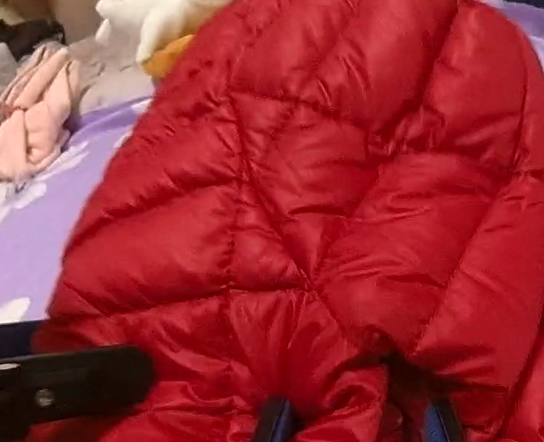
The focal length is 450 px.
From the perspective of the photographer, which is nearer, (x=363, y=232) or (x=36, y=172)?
(x=363, y=232)

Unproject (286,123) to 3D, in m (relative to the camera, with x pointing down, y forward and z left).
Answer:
(-0.028, 0.128, -0.004)

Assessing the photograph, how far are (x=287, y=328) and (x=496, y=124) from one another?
0.080 m

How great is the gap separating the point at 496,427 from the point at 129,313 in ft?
0.361

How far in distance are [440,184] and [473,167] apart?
0.012 m

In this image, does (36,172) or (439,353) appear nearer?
(439,353)

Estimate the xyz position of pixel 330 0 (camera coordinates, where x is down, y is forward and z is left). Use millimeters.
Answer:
(-73, 135, -15)

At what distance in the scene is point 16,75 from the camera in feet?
2.633

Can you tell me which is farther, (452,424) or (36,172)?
(36,172)

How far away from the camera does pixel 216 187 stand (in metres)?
0.133

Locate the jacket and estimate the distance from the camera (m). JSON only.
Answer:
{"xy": [353, 205], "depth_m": 0.116}

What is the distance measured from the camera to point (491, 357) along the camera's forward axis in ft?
0.299

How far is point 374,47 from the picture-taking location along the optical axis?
0.390 feet

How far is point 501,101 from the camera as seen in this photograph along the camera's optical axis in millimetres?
114

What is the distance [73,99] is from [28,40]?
2.900 ft

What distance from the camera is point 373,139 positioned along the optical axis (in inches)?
4.71

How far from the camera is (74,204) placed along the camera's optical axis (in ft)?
1.669

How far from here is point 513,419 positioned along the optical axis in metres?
0.093
